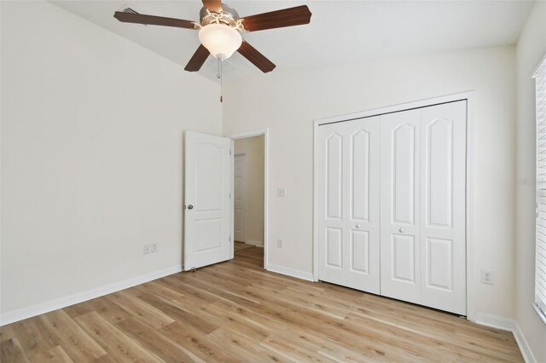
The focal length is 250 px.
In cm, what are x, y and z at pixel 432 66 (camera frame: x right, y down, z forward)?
(160, -116, 250)

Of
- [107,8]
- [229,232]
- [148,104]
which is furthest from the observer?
[229,232]

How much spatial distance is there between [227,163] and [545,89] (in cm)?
360

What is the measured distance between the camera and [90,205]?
9.01 feet

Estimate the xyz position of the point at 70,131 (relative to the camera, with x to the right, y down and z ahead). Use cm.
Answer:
(-214, -53, 262)

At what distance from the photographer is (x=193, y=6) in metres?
2.25

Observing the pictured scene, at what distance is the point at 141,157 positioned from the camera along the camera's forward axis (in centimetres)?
321

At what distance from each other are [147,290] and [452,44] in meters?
4.11

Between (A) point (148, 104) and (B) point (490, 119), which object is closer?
(B) point (490, 119)

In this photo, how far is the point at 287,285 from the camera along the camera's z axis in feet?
10.2

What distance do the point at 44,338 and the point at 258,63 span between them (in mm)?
2933

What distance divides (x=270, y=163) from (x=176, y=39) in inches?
76.4

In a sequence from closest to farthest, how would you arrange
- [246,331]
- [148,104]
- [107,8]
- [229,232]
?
[246,331] → [107,8] → [148,104] → [229,232]

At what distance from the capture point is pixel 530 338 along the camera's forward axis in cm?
175

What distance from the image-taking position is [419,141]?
8.37 ft

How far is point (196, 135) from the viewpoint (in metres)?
3.73

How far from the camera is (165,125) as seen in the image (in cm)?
348

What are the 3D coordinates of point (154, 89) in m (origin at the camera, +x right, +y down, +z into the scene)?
(-1.60, -1.25, 3.37)

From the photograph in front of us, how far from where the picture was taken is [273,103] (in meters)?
3.65

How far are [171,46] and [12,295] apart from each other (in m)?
3.06

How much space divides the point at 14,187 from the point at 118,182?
2.88 feet

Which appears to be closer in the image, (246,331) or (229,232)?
(246,331)

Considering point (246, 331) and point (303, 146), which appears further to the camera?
point (303, 146)
